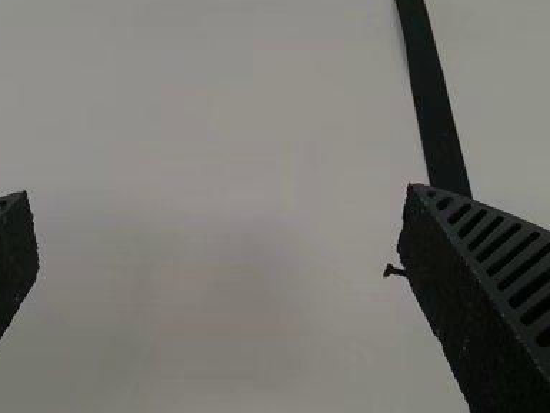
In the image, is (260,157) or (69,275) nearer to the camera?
(69,275)

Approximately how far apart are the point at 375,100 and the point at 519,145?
3.87 inches

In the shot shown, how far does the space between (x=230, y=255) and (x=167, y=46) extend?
0.192 metres

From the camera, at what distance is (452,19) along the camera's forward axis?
451mm

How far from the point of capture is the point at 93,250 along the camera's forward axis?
31.1 cm

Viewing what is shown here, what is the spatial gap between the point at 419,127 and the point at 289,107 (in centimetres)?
8.8

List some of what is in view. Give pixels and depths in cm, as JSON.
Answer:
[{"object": "black strip", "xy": [426, 53], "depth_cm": 42.4}]

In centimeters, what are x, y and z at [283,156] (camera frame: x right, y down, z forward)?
(0.5, -3.2, 35.8)

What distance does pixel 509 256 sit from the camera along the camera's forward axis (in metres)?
0.094

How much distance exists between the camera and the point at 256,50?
1.381 ft

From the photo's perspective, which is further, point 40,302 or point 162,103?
point 162,103

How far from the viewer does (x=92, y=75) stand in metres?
0.401

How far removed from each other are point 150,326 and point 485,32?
33.9 cm

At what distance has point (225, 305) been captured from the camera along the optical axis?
0.295 m

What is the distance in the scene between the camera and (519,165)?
14.17 inches

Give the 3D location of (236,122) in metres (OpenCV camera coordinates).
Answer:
(-0.026, -0.056, 0.376)

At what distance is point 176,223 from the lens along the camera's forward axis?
1.066 feet
